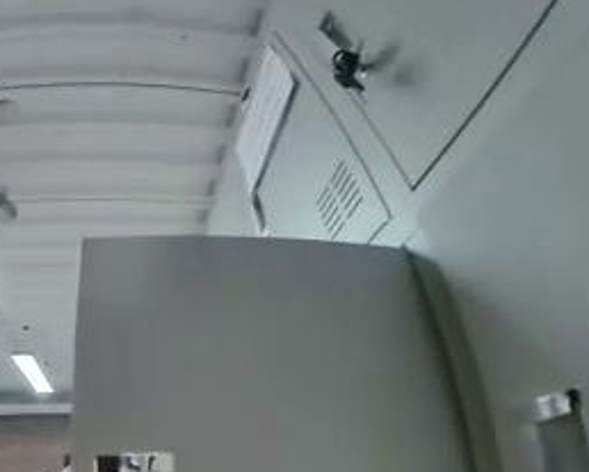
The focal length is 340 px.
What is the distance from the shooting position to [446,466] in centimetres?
19.6

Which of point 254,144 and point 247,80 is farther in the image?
point 247,80

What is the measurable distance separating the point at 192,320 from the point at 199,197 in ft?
6.974

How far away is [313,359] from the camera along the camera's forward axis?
20.7 centimetres

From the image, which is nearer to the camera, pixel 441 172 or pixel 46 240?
pixel 441 172

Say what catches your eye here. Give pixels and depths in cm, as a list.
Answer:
- broad panel [234,381]: 17.9 cm

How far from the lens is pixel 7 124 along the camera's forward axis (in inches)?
55.72

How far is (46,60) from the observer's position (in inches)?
52.14

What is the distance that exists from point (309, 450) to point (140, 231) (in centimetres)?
234.7

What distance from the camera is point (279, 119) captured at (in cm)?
54.4

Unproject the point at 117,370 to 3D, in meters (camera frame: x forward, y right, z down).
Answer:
(0.159, -0.093, 0.069)

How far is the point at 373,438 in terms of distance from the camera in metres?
0.189

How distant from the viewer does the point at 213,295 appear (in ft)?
0.687

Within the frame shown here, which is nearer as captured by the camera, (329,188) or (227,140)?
(329,188)

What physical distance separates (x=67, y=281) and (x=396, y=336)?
2.808 meters

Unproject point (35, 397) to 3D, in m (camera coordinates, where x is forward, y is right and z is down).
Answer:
(3.402, -3.439, 1.997)

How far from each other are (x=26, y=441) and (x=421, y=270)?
5285 mm

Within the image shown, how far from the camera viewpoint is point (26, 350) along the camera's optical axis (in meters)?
2.836
